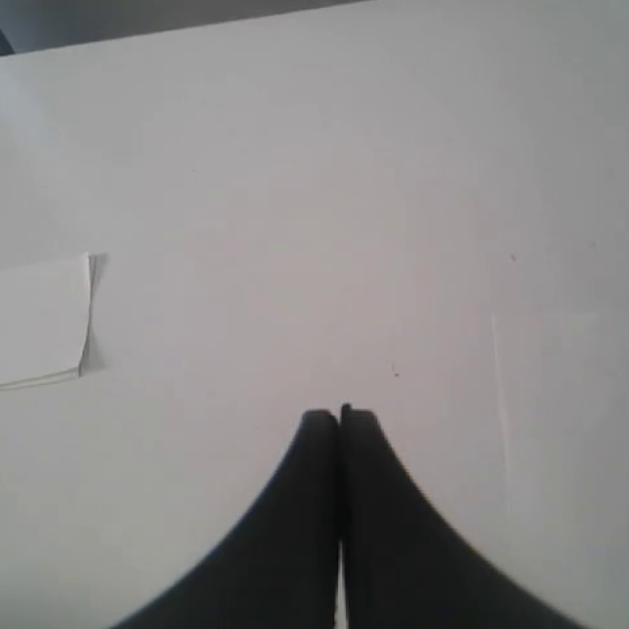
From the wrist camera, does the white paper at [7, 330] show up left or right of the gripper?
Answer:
left
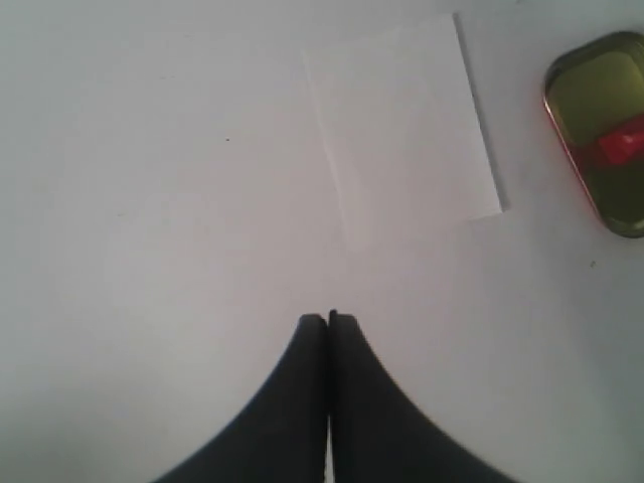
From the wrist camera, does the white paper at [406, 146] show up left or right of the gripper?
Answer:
right
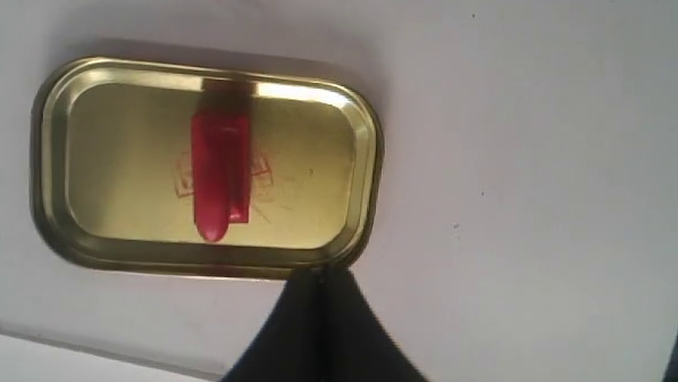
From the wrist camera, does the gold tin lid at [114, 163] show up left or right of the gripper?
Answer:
left
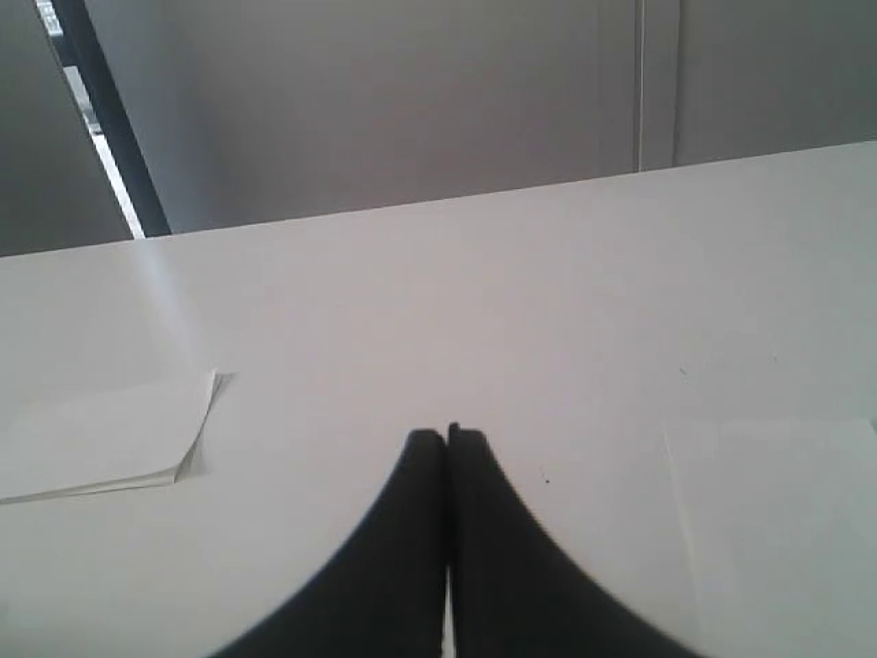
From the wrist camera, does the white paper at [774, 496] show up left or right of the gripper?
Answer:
right
